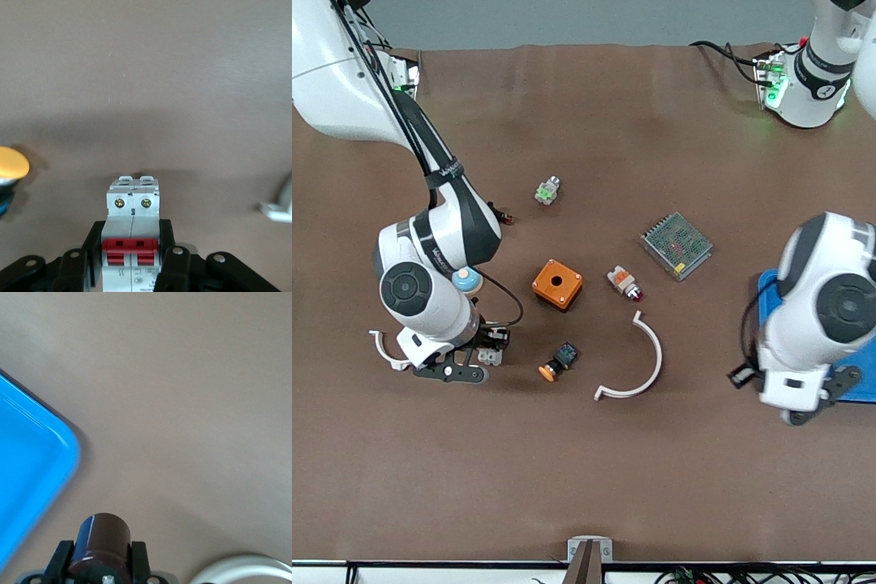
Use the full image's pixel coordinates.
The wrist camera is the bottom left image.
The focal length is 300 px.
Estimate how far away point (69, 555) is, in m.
0.149
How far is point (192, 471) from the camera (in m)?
0.332
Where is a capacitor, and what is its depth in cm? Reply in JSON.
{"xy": [101, 557], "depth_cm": 12.7}
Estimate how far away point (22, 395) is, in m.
0.293
